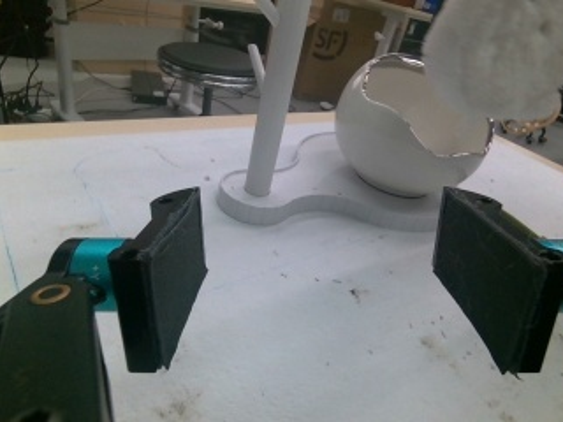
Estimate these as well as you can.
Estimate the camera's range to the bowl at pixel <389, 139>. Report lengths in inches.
11.4 in.

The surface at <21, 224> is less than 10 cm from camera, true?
No.

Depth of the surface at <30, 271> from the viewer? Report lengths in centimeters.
19.9 cm.

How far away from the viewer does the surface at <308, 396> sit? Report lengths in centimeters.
17.4 cm.

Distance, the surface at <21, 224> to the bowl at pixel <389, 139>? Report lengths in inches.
10.0 in.

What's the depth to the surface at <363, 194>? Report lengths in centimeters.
32.6 cm.

